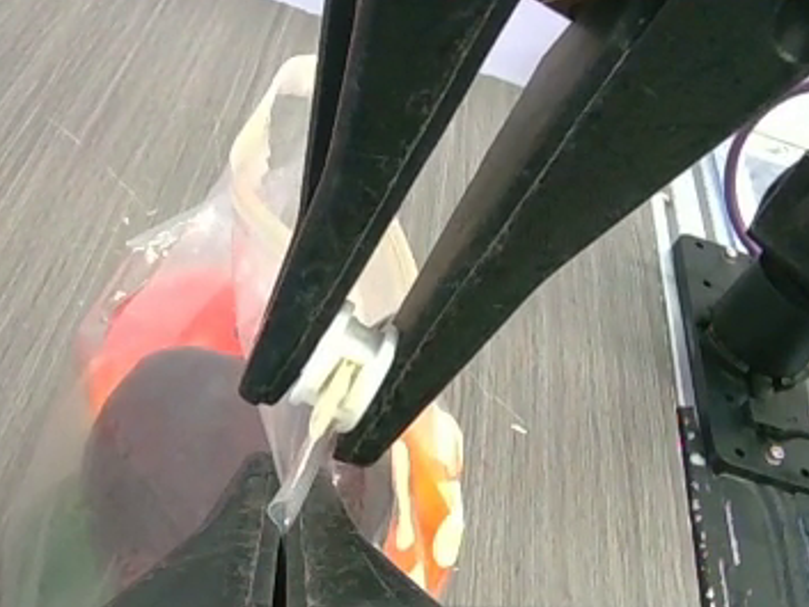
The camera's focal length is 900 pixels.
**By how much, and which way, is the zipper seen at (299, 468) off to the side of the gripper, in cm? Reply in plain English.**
About 0.3 centimeters to the right.

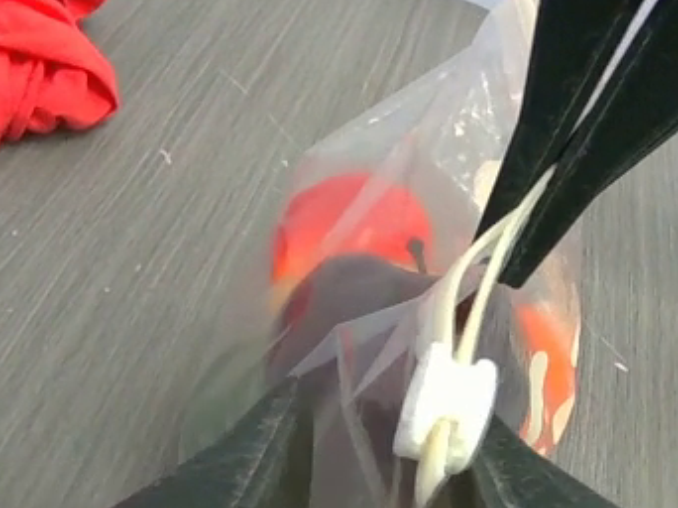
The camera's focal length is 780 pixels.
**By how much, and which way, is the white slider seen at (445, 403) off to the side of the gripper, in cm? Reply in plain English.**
About 1.1 centimeters to the right.

